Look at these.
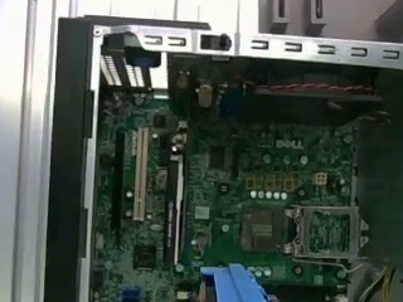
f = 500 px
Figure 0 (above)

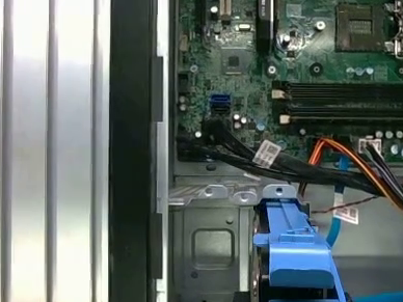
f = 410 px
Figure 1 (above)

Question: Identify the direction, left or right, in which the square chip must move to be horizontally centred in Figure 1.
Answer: left

